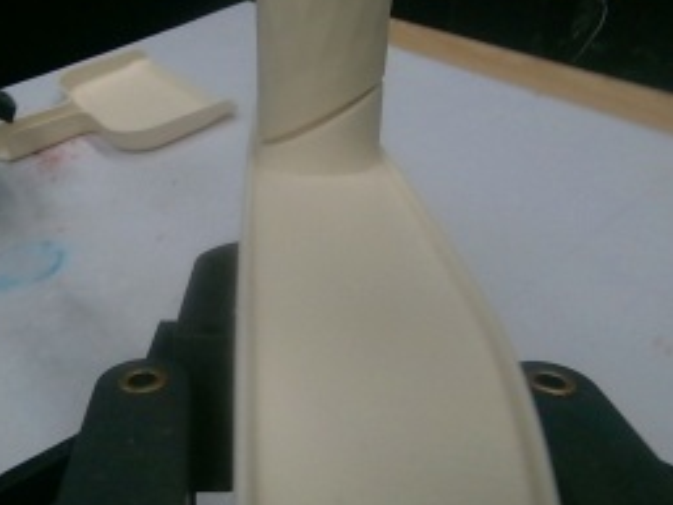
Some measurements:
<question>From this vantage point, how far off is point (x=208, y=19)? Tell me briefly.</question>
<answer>Its depth is about 657 mm.</answer>
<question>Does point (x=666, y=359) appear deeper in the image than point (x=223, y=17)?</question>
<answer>No</answer>
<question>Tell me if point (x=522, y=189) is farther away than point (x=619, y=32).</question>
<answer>No</answer>
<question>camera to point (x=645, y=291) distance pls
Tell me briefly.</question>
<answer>I'd estimate 307 mm.</answer>
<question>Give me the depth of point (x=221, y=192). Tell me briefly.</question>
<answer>Around 388 mm.</answer>
